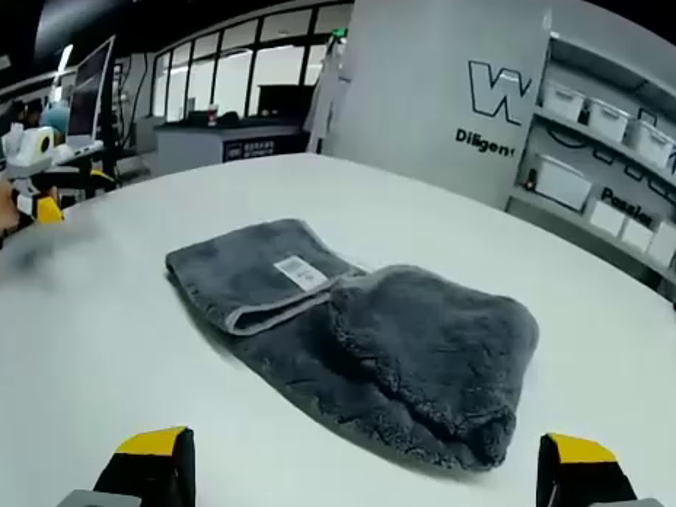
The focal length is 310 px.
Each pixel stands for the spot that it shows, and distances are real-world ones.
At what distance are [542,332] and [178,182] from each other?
0.78 metres

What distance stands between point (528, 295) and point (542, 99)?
1.95 meters

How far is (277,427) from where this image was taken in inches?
7.09

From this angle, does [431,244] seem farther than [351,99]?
No

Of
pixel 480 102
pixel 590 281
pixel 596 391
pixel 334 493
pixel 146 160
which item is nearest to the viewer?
pixel 334 493

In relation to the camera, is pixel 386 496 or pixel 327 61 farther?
pixel 327 61

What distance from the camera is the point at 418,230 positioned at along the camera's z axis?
0.54 meters

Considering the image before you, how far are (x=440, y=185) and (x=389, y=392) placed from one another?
256.0cm

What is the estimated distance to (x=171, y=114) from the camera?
499.6 centimetres

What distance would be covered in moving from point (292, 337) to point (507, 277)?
0.36 meters

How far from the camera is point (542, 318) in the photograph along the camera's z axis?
0.34m

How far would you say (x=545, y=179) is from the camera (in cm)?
169.6

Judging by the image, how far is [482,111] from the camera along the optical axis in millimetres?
2134

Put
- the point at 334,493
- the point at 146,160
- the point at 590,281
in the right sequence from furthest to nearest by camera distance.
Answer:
the point at 146,160, the point at 590,281, the point at 334,493

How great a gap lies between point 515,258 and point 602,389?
1.042 ft

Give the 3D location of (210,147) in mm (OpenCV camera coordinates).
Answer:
(-982, -839, 2147)

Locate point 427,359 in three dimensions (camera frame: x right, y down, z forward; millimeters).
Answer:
(64, 75, 204)

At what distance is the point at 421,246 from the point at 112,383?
44.7cm

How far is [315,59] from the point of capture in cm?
331.1

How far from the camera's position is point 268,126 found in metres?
2.37

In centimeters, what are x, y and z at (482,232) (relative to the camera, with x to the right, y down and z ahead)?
(30.7, -5.2, 60.7)

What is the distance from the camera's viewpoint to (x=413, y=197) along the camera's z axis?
2.458 ft

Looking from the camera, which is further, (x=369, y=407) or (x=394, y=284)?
(x=394, y=284)
